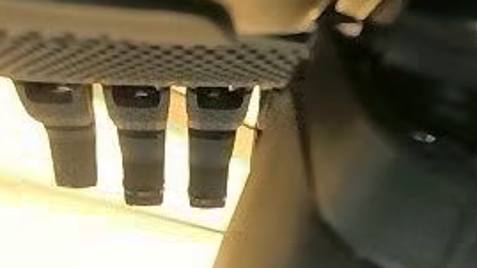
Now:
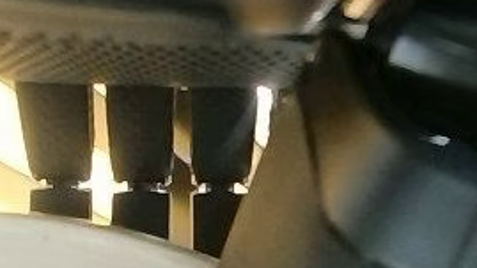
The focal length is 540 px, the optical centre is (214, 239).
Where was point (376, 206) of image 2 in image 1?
on the gripper
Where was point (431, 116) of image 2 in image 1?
on the gripper
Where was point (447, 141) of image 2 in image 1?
on the gripper
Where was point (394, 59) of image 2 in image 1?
on the gripper
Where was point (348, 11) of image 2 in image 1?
on the gripper
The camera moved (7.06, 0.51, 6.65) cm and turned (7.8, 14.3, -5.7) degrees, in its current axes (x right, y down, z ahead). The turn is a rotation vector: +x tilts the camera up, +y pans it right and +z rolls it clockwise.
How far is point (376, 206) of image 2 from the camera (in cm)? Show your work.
Match in image 1: it moves with the camera, so can't triangulate
Estimated depth ≈ 5.2 cm
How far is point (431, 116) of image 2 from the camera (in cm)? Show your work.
Match in image 1: it moves with the camera, so can't triangulate
Estimated depth ≈ 5.5 cm
